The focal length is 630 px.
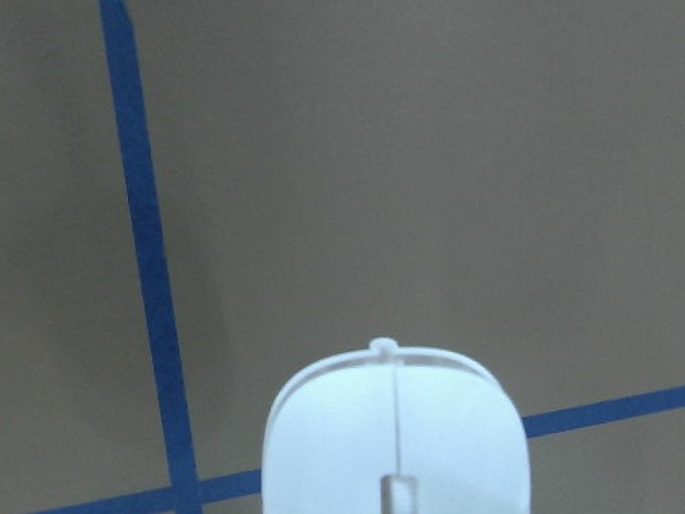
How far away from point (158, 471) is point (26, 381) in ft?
0.19

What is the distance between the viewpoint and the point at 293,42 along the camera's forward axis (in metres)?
0.22

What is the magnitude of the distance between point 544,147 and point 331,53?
9.2 cm

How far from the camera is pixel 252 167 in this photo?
0.23 metres

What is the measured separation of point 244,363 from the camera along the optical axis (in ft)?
0.78

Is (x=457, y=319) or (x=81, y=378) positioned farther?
(x=457, y=319)

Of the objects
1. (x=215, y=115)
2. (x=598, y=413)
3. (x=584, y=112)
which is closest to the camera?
(x=215, y=115)

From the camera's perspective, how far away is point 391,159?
23.6cm

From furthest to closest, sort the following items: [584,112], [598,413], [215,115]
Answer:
[598,413], [584,112], [215,115]

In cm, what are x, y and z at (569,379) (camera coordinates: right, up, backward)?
(9.7, -5.2, -26.7)

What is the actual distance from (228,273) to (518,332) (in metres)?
0.12

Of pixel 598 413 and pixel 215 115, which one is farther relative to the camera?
pixel 598 413

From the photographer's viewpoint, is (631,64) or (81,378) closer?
(81,378)

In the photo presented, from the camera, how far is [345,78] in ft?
0.75

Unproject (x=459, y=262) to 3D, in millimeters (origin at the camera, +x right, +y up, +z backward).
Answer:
(46, -2, -249)

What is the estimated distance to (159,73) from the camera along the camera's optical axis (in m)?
0.21

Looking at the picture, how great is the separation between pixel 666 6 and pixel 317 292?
0.18 m

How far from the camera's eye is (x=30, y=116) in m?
0.21

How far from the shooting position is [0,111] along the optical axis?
0.676 feet

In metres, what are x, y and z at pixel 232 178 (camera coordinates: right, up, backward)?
(-0.040, 0.028, -0.225)

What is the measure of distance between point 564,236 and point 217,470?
166 millimetres

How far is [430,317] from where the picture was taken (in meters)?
0.25

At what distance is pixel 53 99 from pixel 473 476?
178 mm
